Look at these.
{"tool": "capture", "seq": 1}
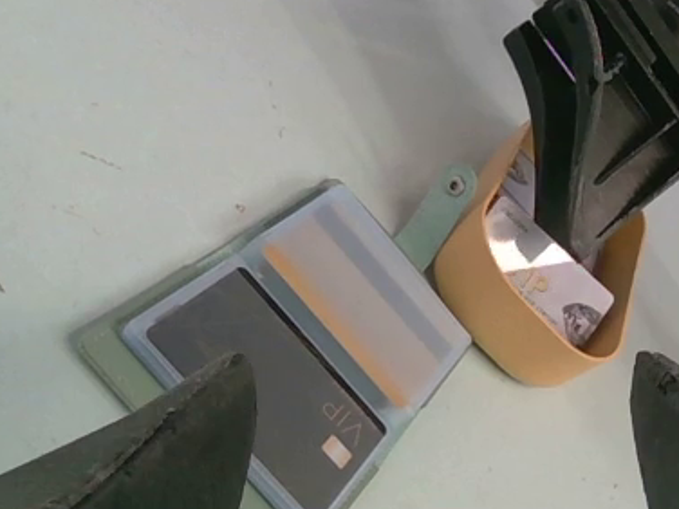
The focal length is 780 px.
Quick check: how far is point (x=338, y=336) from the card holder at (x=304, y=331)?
1.5 cm
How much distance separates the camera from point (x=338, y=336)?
31.0 cm
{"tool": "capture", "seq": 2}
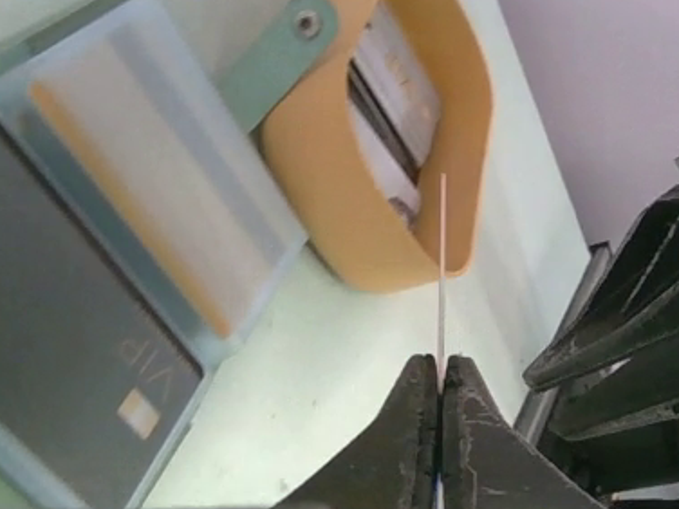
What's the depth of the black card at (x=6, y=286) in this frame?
18.3 cm
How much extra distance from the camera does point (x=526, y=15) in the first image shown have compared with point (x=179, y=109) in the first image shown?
30.0 cm
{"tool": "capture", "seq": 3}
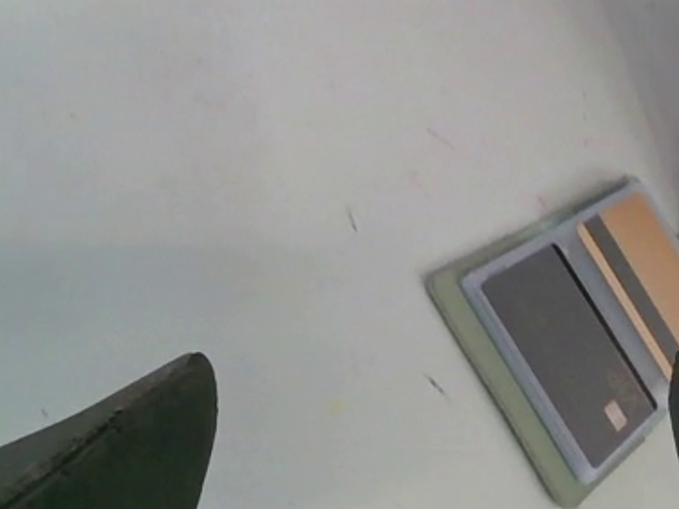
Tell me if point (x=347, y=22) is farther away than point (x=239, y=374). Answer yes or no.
yes
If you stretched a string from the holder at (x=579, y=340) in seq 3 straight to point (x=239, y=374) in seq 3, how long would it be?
14.3 cm
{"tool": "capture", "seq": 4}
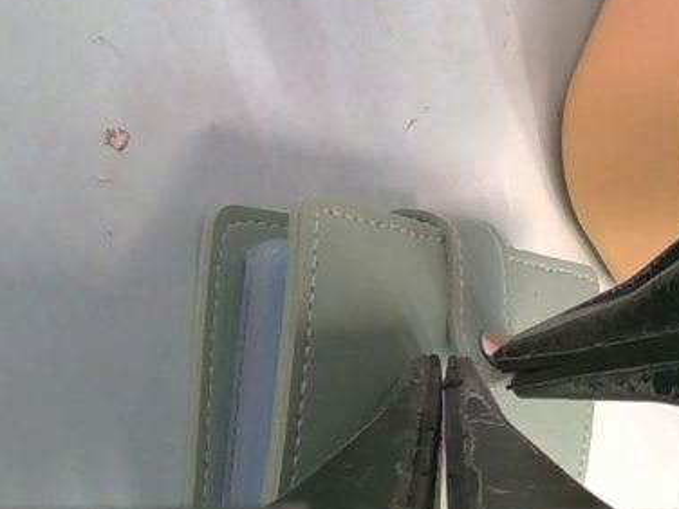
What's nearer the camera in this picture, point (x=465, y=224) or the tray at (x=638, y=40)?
point (x=465, y=224)
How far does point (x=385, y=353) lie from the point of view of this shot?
14.2 cm
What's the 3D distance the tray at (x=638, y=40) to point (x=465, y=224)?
9.6 cm
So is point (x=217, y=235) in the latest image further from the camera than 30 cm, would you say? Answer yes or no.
no
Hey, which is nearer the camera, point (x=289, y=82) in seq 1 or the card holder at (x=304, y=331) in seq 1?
the card holder at (x=304, y=331) in seq 1
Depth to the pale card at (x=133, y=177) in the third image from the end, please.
22.3 cm
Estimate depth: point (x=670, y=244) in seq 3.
35.9 cm
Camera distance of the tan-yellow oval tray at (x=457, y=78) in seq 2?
42.2 cm
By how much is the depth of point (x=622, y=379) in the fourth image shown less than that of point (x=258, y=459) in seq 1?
13.6 cm
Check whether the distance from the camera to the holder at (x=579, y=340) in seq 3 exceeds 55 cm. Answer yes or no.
no
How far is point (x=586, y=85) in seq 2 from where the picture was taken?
70.8 cm
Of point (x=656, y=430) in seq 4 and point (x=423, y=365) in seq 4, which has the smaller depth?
point (x=423, y=365) in seq 4
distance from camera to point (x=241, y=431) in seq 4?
13.8 cm
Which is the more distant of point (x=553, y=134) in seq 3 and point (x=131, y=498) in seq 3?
point (x=553, y=134) in seq 3
